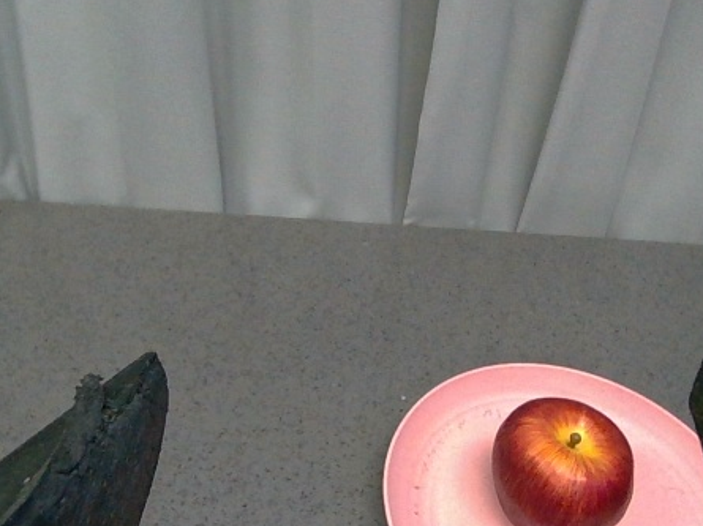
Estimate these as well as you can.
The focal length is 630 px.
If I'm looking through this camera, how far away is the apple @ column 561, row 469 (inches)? Roughly 13.4 in from the viewpoint.
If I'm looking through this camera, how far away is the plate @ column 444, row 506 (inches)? Roughly 15.4 in from the viewpoint.
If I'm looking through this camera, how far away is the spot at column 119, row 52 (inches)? Roughly 24.0 in from the viewpoint.
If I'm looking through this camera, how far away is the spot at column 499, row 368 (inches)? Roughly 18.5 in from the viewpoint.
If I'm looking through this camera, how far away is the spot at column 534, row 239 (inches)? Roughly 27.1 in from the viewpoint.
